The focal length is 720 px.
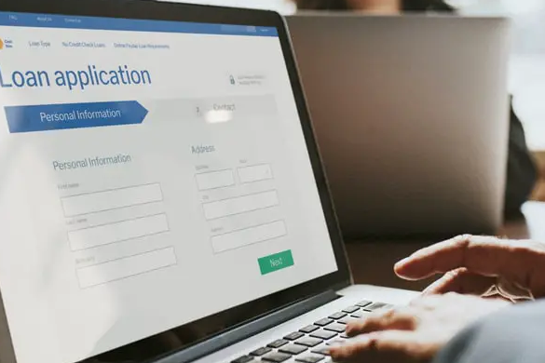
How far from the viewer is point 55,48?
0.57m

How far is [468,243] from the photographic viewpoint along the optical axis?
0.72 meters

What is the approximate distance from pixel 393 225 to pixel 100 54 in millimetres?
575

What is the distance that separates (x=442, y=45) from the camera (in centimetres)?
99

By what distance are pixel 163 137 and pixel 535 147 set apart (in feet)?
7.09

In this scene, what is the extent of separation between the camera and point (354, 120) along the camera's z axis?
100 centimetres

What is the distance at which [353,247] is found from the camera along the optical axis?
3.35 feet

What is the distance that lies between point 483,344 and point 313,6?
185 cm

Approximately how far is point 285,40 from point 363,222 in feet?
1.11

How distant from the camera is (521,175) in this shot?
1.38 meters

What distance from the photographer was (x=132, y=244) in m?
0.57

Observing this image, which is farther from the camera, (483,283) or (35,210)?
(483,283)

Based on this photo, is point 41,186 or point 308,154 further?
point 308,154

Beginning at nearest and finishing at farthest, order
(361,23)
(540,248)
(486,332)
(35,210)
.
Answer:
(486,332) → (35,210) → (540,248) → (361,23)

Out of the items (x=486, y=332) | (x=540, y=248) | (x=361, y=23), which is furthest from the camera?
(x=361, y=23)

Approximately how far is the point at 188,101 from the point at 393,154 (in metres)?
0.42

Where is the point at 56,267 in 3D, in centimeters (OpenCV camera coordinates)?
(-16, 6, 51)

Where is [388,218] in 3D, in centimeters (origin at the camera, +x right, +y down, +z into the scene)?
(17, 5, 105)

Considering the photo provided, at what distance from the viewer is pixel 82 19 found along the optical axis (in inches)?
23.8

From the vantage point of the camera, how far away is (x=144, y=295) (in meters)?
0.56

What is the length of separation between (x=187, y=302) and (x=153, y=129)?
0.50ft

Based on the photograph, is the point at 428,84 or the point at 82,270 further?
the point at 428,84

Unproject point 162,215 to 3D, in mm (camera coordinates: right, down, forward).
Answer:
(-93, 29, 603)
